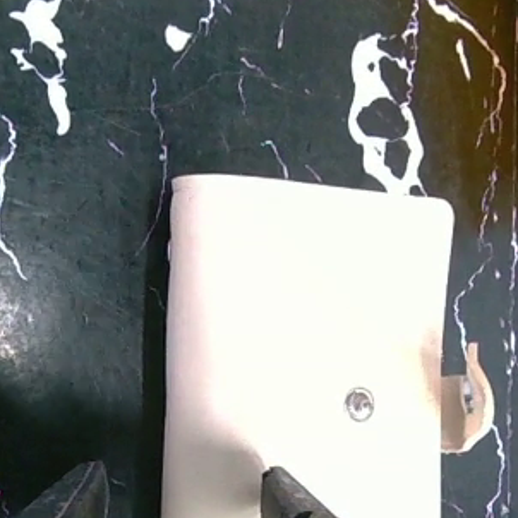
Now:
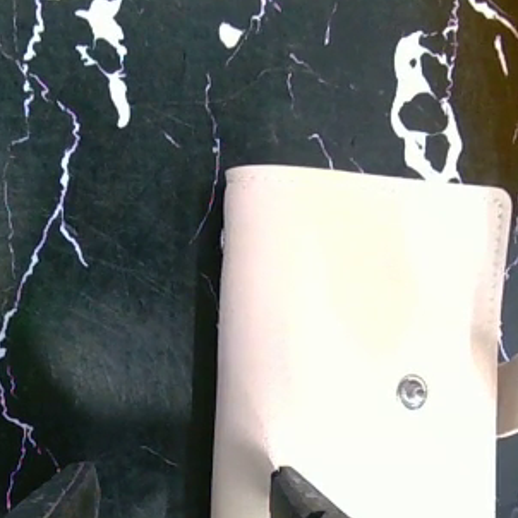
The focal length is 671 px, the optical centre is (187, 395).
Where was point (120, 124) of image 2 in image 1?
[60, 131]
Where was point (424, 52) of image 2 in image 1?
[383, 55]
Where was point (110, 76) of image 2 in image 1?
[48, 81]
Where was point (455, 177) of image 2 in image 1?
[416, 184]
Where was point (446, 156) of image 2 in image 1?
[407, 163]
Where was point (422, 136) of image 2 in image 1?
[382, 142]
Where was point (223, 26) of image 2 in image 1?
[170, 29]
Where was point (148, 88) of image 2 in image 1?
[89, 93]
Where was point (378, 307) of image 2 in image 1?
[331, 321]
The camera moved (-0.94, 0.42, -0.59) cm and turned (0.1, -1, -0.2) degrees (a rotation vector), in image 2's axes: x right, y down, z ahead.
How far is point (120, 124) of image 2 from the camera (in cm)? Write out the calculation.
In image 1: (60, 131)
Lens distortion: small
Corrected for the turn = (60, 131) rotated by (-0.1, 1, 0.2) degrees = (73, 133)
Disparity in x = 73 − 120 = -47 px
Pixels from centre = 73 − 187 = -114 px
Depth = (focal length × move right − pixels from centre × move ahead) / disparity = (671 × (-0.94) − (-114) × (-0.59)) / (-47) = (-630.74 − 67.26) / (-47) = -698 / (-47) = 14.9 cm
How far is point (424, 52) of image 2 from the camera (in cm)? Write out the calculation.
In image 1: (383, 55)
Lens distortion: small
Corrected for the turn = (383, 55) rotated by (-0.1, 1, 0.2) degrees = (397, 55)
Disparity in x = 397 − 424 = -27 px
Pixels from centre = 397 − 187 = 210 px
Depth = (focal length × move right − pixels from centre × move ahead) / disparity = (671 × (-0.94) − 210 × (-0.59)) / (-27) = (-630.74 − (-123.9)) / (-27) = -506.84 / (-27) = 18.8 cm
